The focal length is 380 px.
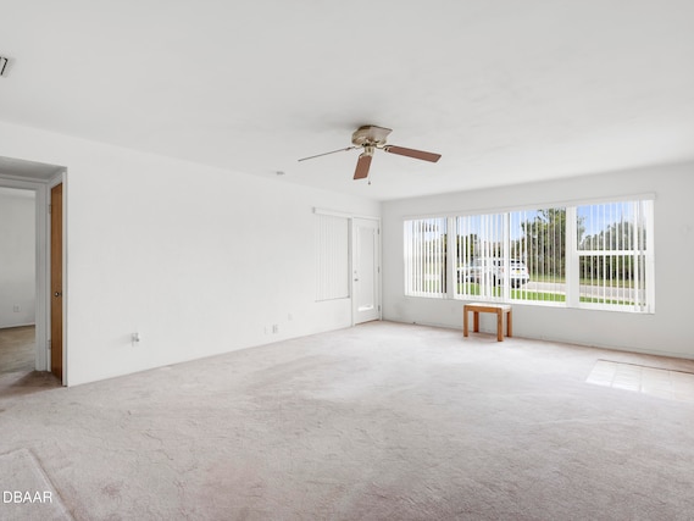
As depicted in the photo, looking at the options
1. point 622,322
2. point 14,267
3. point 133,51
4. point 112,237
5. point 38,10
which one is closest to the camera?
point 38,10

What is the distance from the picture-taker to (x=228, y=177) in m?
5.34

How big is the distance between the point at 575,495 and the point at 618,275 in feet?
14.6

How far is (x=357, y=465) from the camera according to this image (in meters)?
2.43

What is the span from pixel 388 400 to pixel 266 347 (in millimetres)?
2605

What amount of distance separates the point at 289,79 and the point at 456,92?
124cm

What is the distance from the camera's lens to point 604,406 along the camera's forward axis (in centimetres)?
337

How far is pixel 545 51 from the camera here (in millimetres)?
2332

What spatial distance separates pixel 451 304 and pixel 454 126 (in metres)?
4.25

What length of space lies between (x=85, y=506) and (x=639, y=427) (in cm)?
374

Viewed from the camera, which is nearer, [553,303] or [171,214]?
[171,214]

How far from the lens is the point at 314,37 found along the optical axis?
218 centimetres

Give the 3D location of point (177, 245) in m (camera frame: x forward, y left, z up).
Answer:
(4.79, 2.12, 0.18)

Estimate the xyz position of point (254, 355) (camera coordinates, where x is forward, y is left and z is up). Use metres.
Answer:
(5.12, 1.24, -1.27)

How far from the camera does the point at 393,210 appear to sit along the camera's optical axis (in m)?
7.98

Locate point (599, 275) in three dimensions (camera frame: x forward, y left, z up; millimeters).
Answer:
(5676, -3706, -215)

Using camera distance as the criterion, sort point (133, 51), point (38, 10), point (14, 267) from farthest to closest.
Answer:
point (14, 267)
point (133, 51)
point (38, 10)

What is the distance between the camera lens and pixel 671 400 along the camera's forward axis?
3.53m

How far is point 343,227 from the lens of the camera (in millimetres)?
7285

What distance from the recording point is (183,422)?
3.04 meters

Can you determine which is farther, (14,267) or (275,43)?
(14,267)

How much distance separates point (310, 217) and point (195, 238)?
2.12 meters

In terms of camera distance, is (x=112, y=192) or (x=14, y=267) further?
(x=14, y=267)
